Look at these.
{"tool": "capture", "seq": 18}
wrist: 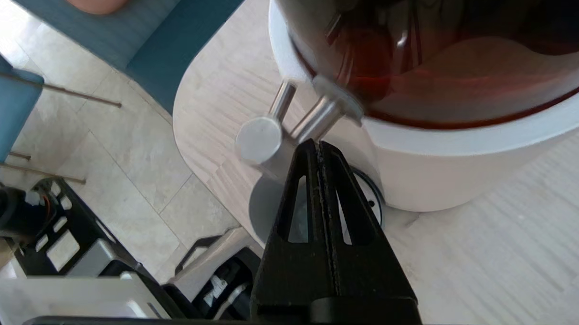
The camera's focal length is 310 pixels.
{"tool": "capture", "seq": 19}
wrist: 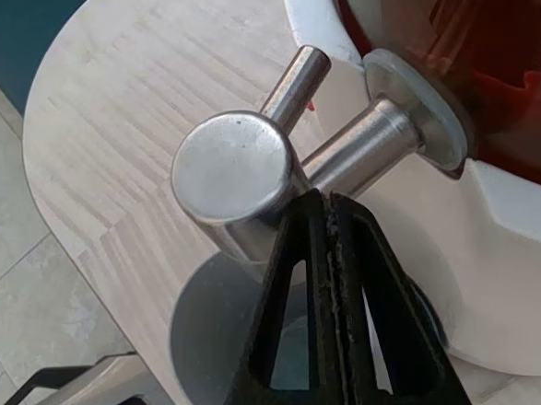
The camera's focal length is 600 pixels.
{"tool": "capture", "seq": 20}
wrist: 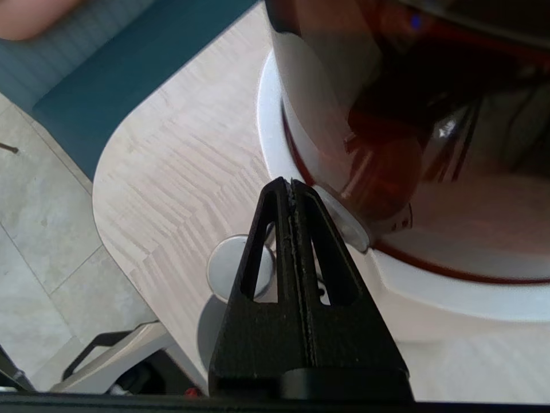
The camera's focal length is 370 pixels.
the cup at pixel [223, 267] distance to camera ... 131 millimeters
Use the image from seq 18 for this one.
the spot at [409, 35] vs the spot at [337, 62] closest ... the spot at [409, 35]
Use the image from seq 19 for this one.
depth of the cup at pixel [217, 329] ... 219 millimeters
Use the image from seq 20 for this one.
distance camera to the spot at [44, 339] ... 1214 millimeters
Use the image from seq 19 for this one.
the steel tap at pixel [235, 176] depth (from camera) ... 113 millimeters
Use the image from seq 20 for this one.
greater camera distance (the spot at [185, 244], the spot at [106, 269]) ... the spot at [106, 269]
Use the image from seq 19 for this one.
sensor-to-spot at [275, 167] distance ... 111 millimeters
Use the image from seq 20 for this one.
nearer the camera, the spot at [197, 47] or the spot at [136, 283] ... the spot at [136, 283]
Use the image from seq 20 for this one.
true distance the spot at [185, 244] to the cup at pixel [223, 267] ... 296 millimeters
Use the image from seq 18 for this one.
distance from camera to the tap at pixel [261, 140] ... 126 millimeters
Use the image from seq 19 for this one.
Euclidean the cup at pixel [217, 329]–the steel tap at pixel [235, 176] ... 120 millimeters
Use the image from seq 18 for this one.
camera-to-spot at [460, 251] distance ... 327 millimeters
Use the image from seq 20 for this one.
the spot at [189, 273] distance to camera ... 401 millimeters
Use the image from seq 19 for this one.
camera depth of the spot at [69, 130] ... 465 millimeters
